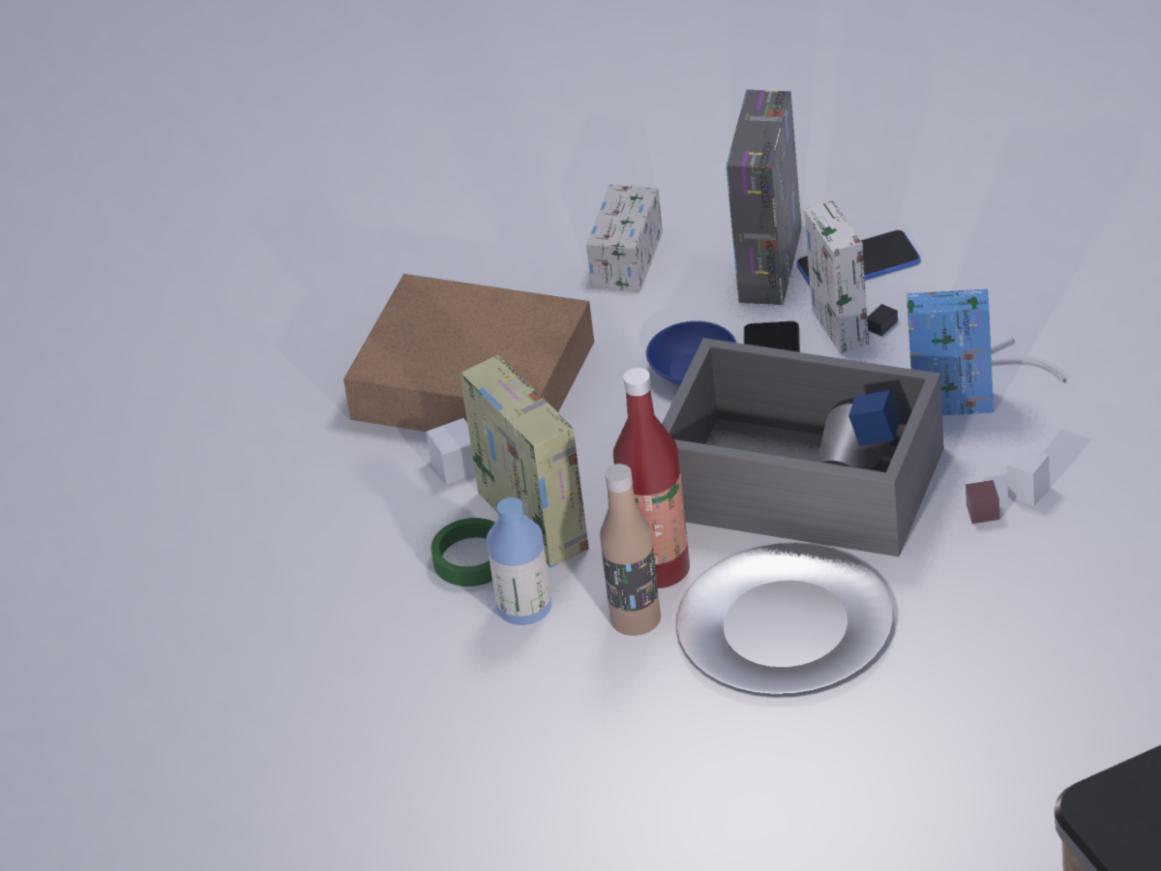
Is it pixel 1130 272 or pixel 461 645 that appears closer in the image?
pixel 461 645

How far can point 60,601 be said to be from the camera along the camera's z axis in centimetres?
514.3

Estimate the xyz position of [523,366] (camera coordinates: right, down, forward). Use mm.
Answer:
(-70, -86, 5281)

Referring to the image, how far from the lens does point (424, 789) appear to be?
15.903 feet

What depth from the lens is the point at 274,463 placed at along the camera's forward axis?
208.48 inches

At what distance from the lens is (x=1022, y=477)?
5084 millimetres

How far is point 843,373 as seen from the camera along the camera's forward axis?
16.902 ft

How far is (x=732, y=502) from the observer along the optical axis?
5092 millimetres

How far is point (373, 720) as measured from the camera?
493.8 centimetres

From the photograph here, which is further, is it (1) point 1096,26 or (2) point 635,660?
(1) point 1096,26

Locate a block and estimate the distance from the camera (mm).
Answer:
(982,501), 5069 mm

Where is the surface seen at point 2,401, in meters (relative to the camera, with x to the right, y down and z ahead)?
(-0.738, -0.044, 5.436)

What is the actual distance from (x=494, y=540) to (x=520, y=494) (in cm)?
13.2

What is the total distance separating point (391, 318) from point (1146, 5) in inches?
47.16

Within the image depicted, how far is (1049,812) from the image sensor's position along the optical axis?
472.8 cm

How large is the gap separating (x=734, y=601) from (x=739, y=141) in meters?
0.64

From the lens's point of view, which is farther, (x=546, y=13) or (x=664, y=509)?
(x=546, y=13)

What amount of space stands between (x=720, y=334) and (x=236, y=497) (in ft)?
2.11
